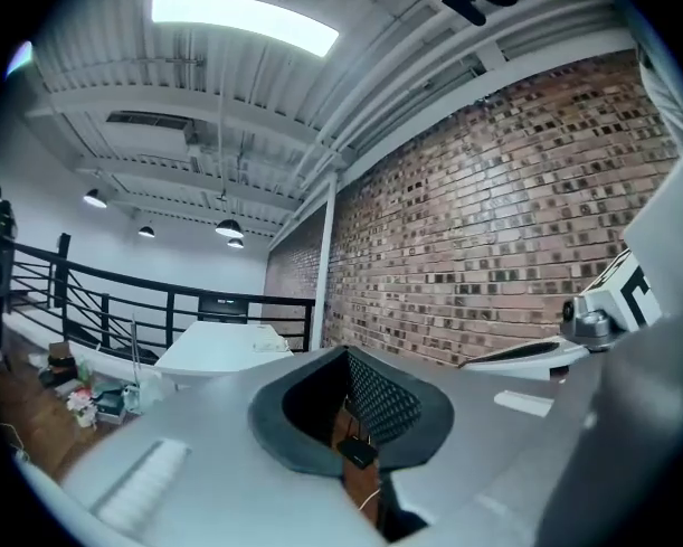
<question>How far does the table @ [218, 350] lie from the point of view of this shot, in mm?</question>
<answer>It's roughly 705 mm from the lens.</answer>
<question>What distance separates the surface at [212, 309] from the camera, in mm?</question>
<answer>That's 5484 mm.</answer>
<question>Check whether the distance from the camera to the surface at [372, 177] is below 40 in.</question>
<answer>no</answer>
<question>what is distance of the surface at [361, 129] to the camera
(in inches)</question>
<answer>That's 54.6 in.</answer>
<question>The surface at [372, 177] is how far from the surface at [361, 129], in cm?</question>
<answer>~54.1 cm</answer>
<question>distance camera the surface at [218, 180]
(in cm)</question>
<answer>The camera is 259.5 cm from the surface at [218, 180].</answer>
